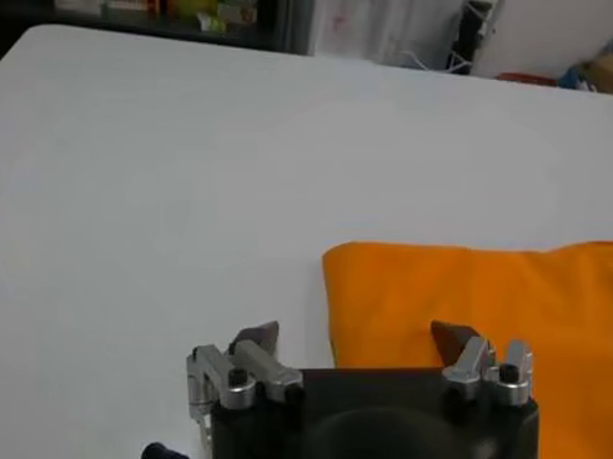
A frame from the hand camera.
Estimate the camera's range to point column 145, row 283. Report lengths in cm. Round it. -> Point column 145, row 283 sits 26 cm from the camera.
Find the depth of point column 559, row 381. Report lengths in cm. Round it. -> The camera sees point column 559, row 381 at a depth of 24 cm.
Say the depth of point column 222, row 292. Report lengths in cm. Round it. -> Along the camera's viewing axis, point column 222, row 292 is 26 cm out.
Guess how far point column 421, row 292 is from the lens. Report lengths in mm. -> Looking through the camera, point column 421, row 292 is about 273 mm away.
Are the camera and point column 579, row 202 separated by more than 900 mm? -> No.
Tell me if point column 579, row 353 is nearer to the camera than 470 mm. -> Yes.
